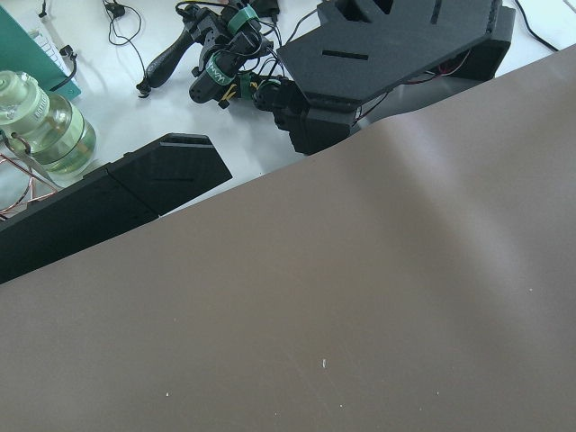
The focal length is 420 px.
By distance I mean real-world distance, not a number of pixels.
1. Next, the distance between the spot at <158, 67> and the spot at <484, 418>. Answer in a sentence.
As the crow flies, the spot at <158, 67> to the spot at <484, 418> is 59.7 cm.
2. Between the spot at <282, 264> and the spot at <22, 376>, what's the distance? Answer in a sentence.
The distance separating the spot at <282, 264> and the spot at <22, 376> is roughly 28.0 cm.
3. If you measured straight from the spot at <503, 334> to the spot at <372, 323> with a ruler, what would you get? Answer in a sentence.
Measured in 3D, the distance from the spot at <503, 334> to the spot at <372, 323> is 10.9 cm.
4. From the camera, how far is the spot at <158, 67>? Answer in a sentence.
The distance between the lens and the spot at <158, 67> is 62.6 cm.
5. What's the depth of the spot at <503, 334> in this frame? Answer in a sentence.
The distance between the lens and the spot at <503, 334> is 35.2 cm.
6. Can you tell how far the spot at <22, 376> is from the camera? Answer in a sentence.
From the lens, the spot at <22, 376> is about 41.1 cm away.
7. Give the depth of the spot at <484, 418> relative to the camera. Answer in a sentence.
The spot at <484, 418> is at a depth of 33.2 cm.
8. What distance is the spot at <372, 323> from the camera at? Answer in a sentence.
The picture puts the spot at <372, 323> at a depth of 37.4 cm.
